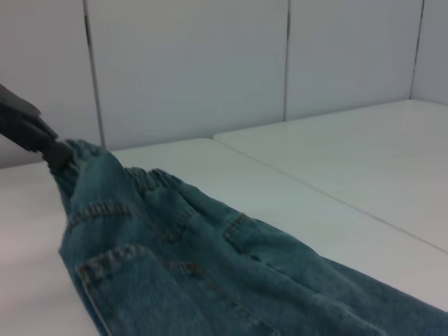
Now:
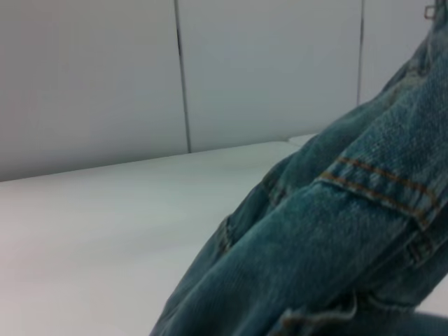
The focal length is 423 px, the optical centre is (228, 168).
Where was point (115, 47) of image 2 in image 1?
[10, 32]
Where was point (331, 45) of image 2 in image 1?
[257, 39]
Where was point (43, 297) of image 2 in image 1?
out of view
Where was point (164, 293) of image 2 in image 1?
out of view
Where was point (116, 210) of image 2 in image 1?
[2, 227]
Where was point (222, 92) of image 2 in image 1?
[140, 86]
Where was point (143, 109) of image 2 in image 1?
[46, 103]
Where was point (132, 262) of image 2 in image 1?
[7, 300]
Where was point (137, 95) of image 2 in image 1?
[39, 87]
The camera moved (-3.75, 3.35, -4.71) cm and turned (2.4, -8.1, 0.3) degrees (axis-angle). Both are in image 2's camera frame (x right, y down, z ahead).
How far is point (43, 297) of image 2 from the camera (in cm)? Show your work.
In image 1: out of view, so can't triangulate
Estimated depth ≈ 37.2 cm
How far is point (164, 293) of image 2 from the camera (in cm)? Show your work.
In image 1: out of view, so can't triangulate
Estimated depth ≈ 36.7 cm
